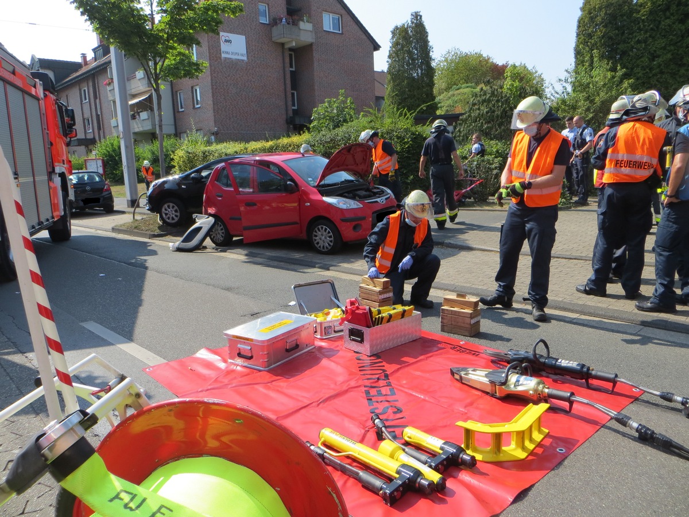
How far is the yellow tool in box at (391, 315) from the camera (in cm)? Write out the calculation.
Edges: (370, 315), (413, 311)
Physical span ≈ 39.1 cm
Span in pixels = √((413 − 370)² + (315 − 311)²) = 43 px
Focal length ≈ 520 px
Distance = focal length × physical span ÷ span in pixels = 520 × 39.1 ÷ 43 = 472.8 cm
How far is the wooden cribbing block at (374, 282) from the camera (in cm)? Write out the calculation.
Edges: (361, 280), (390, 284)
Physical span ≈ 30.6 cm
Span in pixels = √((390 − 361)² + (284 − 280)²) = 29 px
Distance = focal length × physical span ÷ span in pixels = 520 × 30.6 ÷ 29 = 548.7 cm
